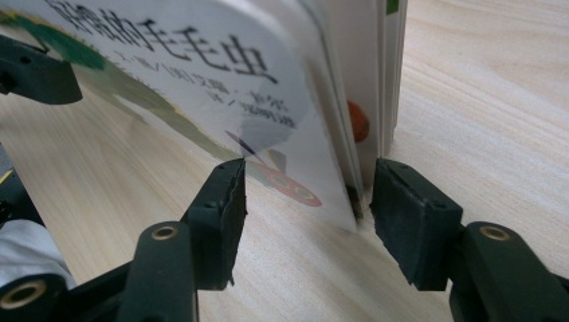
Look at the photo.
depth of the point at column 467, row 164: 14 centimeters
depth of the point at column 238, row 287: 15 centimeters
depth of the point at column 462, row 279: 7 centimeters
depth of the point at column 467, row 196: 13 centimeters
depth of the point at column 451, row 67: 15 centimeters
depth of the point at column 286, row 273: 14 centimeters
